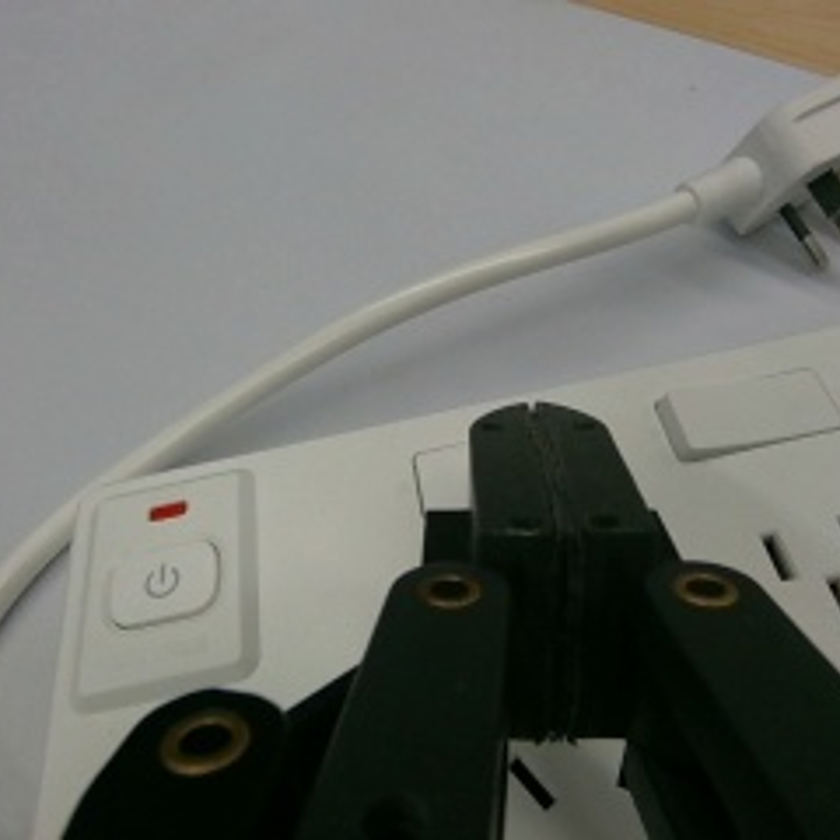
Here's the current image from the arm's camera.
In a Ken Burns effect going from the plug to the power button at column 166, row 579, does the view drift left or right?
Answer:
Left
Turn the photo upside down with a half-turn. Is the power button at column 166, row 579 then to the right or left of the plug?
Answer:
Right
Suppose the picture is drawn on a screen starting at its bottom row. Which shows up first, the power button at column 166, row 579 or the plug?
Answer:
The power button
